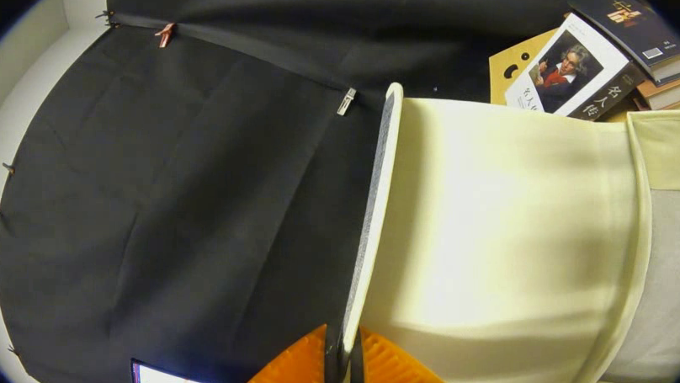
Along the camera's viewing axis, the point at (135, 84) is 64 centimetres out.
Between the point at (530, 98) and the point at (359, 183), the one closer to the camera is the point at (530, 98).
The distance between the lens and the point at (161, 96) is 67 centimetres.
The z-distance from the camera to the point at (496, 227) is 16 centimetres.
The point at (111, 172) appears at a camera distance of 60 centimetres.
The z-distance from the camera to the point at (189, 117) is 70 centimetres.
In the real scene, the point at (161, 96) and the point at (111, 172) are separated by 30 centimetres, point to point.
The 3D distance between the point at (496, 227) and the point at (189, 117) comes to 81 centimetres.
